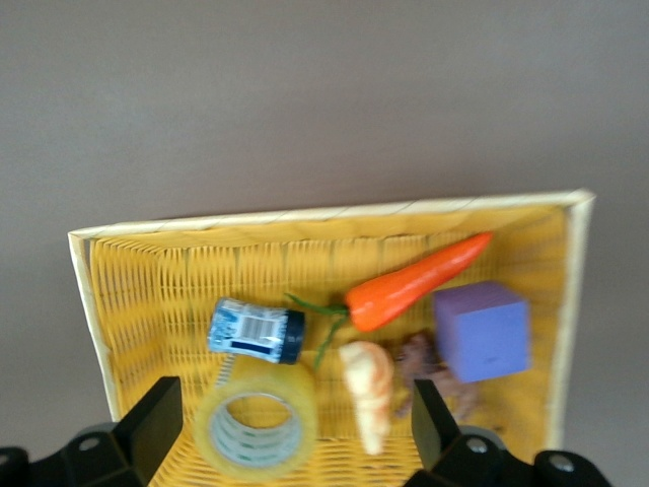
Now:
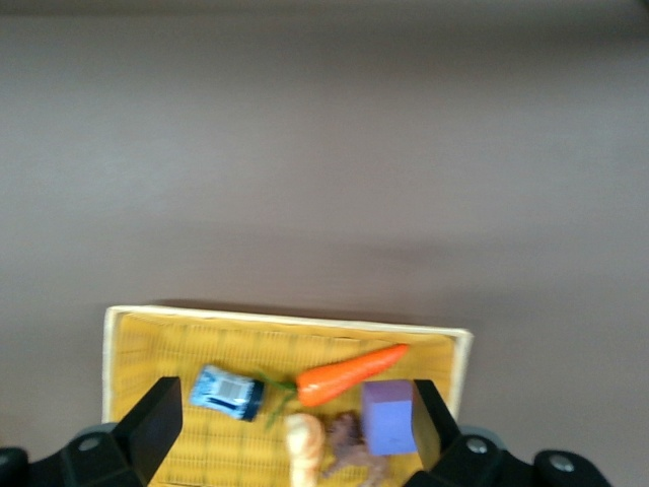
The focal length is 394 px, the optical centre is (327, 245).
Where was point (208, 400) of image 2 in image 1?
[232, 344]
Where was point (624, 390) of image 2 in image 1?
out of view
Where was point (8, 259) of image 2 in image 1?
out of view
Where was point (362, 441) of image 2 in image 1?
[443, 367]
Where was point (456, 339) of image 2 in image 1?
[569, 208]
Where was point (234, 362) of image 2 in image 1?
[259, 289]
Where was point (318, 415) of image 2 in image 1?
[380, 341]
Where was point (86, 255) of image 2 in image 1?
[37, 176]
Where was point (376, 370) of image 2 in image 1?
[452, 273]
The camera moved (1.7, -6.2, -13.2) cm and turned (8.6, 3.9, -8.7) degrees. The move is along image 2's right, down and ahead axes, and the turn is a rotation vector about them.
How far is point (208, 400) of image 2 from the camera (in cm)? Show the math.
In image 1: (232, 344)
Lens distortion: small
Without the rotation = (232, 344) rotated by (-8.6, -3.9, 8.7) degrees = (178, 393)
Shift in x = 178 − 208 = -30 px
Pixels from centre = 178 − 327 = -149 px
Depth = (focal length × move right − pixels from centre × move ahead) / shift = (394 × 1.7 − (-149) × (-13.2)) / (-30) = (669.8 − 1966.8) / (-30) = -1297 / (-30) = 43.2 cm
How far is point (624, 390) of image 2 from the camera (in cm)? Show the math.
In image 1: out of view, so can't triangulate
Depth ≈ 52.2 cm
